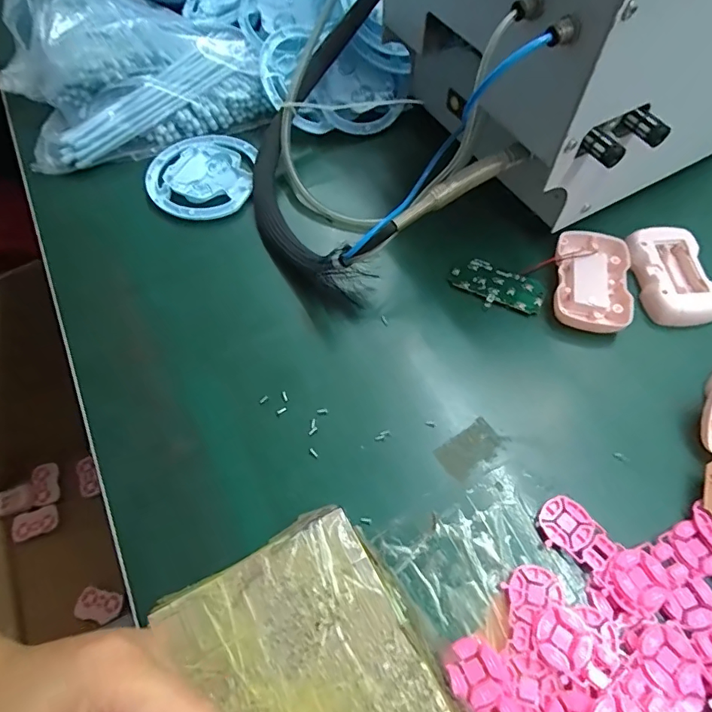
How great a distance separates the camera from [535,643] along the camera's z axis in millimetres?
264

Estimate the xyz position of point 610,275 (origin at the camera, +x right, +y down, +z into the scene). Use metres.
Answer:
(0.200, -0.064, 0.380)

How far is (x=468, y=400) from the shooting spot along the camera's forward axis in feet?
1.131

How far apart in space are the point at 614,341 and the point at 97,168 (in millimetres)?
475

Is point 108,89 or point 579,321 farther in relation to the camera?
point 108,89

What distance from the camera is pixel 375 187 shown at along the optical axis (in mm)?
501

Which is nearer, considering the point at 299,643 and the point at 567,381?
the point at 299,643

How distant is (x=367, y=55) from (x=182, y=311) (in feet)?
1.014

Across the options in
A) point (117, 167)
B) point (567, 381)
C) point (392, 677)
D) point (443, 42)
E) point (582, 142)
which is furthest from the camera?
point (117, 167)

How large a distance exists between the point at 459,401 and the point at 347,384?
81mm

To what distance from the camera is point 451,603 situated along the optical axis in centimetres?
28.0

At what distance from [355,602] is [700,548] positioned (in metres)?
0.209

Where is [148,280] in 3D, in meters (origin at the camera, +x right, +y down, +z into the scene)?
(-0.168, -0.061, 0.392)

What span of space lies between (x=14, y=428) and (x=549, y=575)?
961 mm

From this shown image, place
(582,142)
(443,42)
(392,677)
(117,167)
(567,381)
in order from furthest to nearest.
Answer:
(117,167) > (443,42) > (567,381) > (582,142) > (392,677)

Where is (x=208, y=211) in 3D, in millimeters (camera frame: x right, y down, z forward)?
(-131, -127, 428)

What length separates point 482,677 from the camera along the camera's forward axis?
0.259m

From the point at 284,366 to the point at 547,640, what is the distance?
0.232 m

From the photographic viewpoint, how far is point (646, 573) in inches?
10.98

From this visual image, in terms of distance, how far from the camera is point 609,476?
0.315 meters

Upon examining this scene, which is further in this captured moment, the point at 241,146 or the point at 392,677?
the point at 241,146

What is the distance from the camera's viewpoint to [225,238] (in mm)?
414

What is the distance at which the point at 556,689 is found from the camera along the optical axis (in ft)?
0.842
